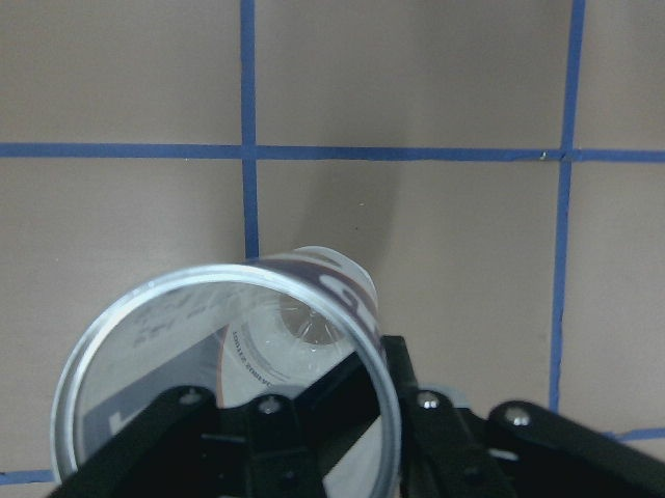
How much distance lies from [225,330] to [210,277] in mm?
70

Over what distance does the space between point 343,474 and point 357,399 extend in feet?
0.088

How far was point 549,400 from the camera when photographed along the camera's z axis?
1.358ft

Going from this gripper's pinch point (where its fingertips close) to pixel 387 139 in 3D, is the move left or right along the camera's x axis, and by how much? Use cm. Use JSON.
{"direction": "right", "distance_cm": 2.3}

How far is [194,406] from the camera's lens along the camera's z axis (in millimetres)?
109

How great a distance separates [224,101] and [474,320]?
10.16 inches

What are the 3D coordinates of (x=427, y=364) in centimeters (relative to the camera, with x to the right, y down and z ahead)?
(7.1, 9.7, 40.0)

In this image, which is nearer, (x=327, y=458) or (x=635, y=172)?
(x=327, y=458)

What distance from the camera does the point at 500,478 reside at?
80 millimetres

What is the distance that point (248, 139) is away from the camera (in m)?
0.350

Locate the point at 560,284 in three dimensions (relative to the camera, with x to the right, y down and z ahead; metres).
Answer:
(0.181, 0.031, 0.401)

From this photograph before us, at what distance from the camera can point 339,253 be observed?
366 mm

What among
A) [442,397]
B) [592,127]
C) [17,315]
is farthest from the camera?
[592,127]

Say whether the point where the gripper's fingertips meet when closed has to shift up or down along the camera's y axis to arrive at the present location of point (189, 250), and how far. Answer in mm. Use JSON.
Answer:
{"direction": "up", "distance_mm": 36}

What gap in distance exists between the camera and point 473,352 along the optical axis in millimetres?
403

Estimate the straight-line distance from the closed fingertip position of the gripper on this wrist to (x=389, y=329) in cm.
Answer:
24.0

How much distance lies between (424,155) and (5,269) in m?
0.304

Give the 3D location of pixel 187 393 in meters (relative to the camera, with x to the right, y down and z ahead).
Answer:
(-0.036, 0.035, 0.115)

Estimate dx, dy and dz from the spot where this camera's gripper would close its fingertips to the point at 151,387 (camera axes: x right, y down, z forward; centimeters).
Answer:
(-7.7, 1.0, 0.9)

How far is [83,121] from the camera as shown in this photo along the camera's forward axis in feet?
1.061

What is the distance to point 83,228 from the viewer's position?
331mm

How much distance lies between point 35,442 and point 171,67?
279 mm

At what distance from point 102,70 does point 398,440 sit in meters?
0.315

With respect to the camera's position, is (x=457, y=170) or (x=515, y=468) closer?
(x=515, y=468)

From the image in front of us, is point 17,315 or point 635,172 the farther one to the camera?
point 635,172

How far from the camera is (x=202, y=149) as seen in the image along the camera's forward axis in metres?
0.343

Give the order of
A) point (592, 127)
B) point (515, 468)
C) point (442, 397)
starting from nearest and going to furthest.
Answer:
point (515, 468), point (442, 397), point (592, 127)
